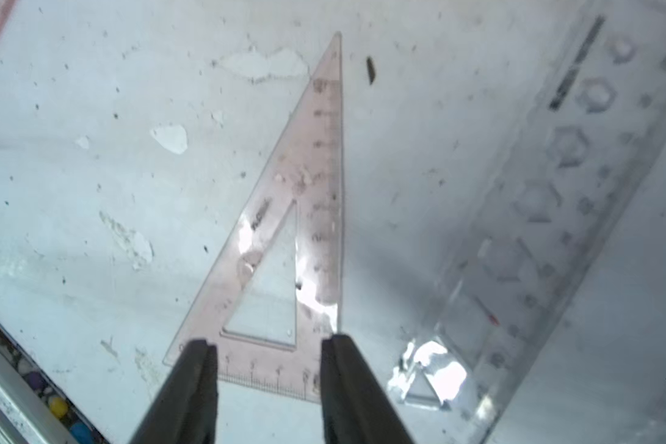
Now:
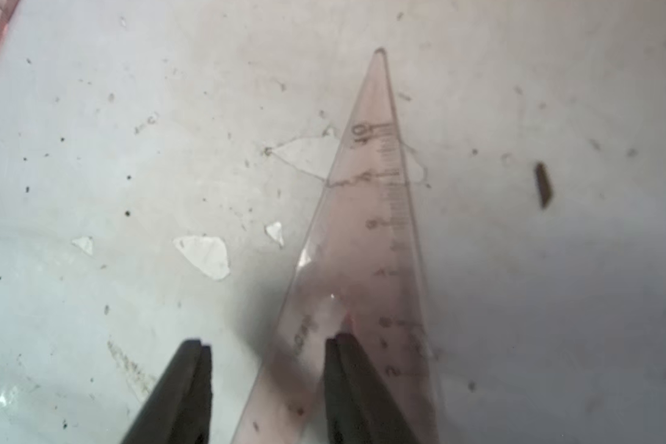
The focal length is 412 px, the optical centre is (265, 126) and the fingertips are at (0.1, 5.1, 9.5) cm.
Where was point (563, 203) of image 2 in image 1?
[381, 80]
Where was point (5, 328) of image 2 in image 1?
[15, 215]
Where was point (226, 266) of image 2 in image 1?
[185, 144]
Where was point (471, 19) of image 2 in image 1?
out of view
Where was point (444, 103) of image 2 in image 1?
[318, 25]
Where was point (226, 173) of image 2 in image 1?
[186, 80]
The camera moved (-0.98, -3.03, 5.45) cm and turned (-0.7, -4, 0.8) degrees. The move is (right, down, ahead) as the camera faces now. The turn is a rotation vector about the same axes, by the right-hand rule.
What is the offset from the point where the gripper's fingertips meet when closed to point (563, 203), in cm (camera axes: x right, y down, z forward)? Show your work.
In image 1: (381, 80)
Lens distortion: small
Without the rotation = (381, 80) rotated by (0.7, 4, -0.8) degrees = (412, 72)
Shift in x = 412 - 563 = -151 px
Pixels from centre = 412 - 265 = 147 px
Depth = (focal length · move right - pixels from centre · move ahead) / shift = (412 · (-0.98) - 147 · 5.45) / (-151) = (-403.76 - 801.15) / (-151) = -1204.91 / (-151) = 8.0 cm
Right of the camera = (x - centre x) · depth / focal length = (563 - 265) · 8.0 / 412 = 5.8 cm
Down from the camera = (y - centre y) · depth / focal length = (203 - 126) · 8.0 / 412 = 1.5 cm
From the fingertips = (right, down, depth) - fingertips = (5.8, 1.5, 8.0) - (0.1, 5.1, 9.5) = (5.7, -3.6, -1.5) cm
Would closing now pinch that exact spot? no
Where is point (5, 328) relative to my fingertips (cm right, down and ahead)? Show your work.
In image 1: (15, 215)
Lens distortion: small
Without the rotation = (15, 215) rotated by (0.7, 4, -0.8) degrees = (55, 210)
Shift in y = 210 - 328 = -118 px
Pixels from centre = 210 - 126 = 84 px
Depth = (focal length · move down - pixels from centre · move ahead) / shift = (412 · (-3.03) - 84 · 5.45) / (-118) = (-1248.36 - 457.8) / (-118) = -1706.16 / (-118) = 14.5 cm
Right of the camera ≈ -9.2 cm
Down from the camera ≈ 6.6 cm
From the fingertips = (right, down, depth) - fingertips = (-9.2, 6.6, 14.5) - (0.1, 5.1, 9.5) = (-9.3, 1.5, 5.0) cm
Would closing now pinch that exact spot? no
